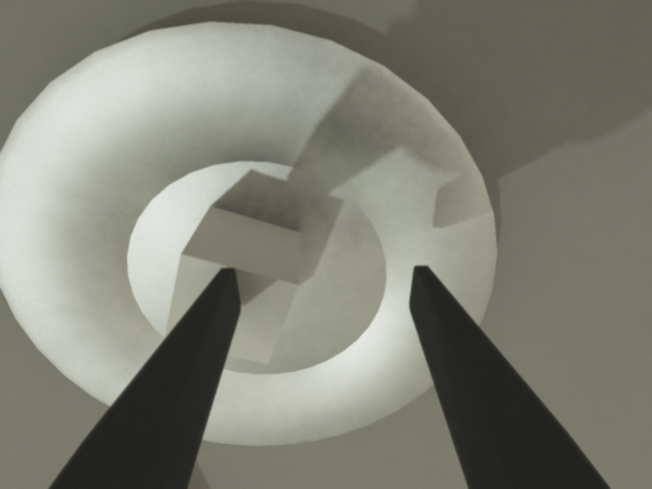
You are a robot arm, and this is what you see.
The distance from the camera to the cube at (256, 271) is 11 cm.
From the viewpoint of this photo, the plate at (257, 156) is 12 cm away.
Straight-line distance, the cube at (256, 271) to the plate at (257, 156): 4 cm.
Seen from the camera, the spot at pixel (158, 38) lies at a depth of 10 cm.
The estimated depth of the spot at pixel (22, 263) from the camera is 13 cm.
